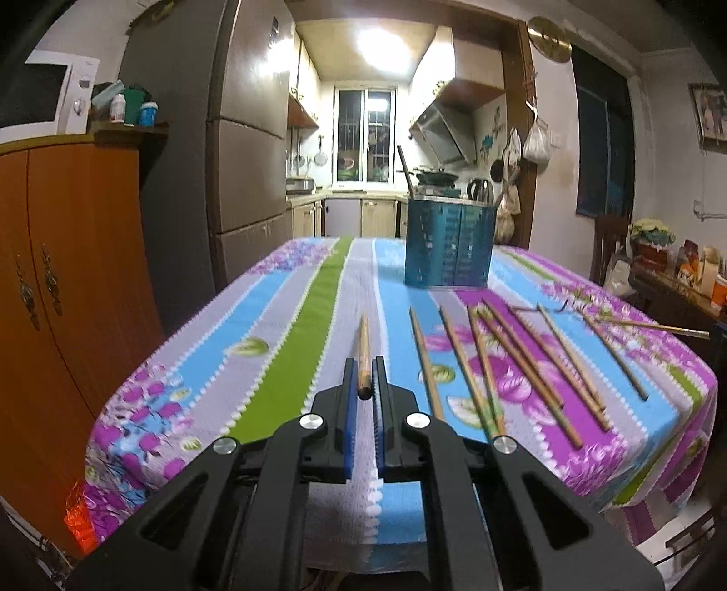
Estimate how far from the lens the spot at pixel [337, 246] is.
Along the camera's viewing axis, the spot at pixel [337, 246] is 71.8 cm out.
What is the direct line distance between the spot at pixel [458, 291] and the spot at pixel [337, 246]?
Taking depth into account, the spot at pixel [458, 291] and the spot at pixel [337, 246] are 38.5 cm apart.
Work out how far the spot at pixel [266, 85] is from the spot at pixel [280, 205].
The actual distance between the spot at pixel [266, 85] and the spot at pixel [280, 205] is close to 54.3 cm.
